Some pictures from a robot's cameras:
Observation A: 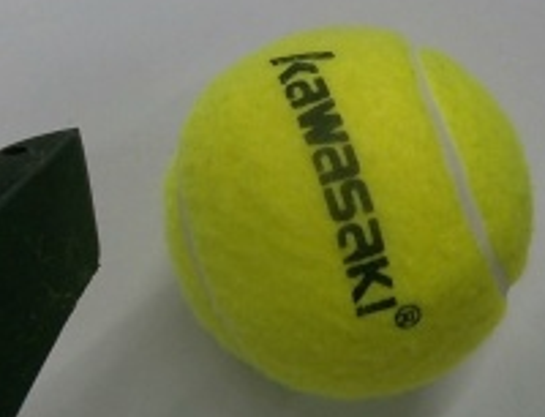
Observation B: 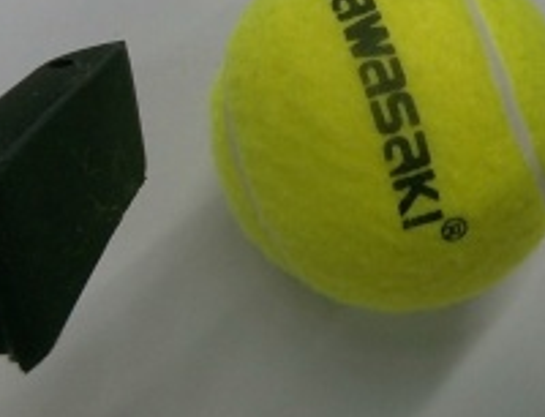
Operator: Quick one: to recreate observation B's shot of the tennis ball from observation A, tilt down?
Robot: yes
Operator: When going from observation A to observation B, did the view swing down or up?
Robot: down
